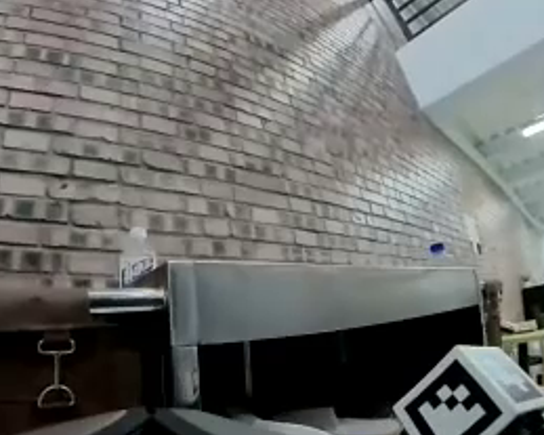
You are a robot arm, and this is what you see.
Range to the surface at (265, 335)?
31.0 centimeters or so.
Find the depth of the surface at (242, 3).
The depth is 147.7 centimeters.
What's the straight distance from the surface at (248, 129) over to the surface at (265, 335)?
I'd say 93.7 centimeters.
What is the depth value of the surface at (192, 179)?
I'd estimate 89.8 centimeters.
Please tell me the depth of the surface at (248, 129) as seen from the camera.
114.0 centimeters from the camera.
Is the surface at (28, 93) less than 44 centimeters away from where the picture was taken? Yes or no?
no
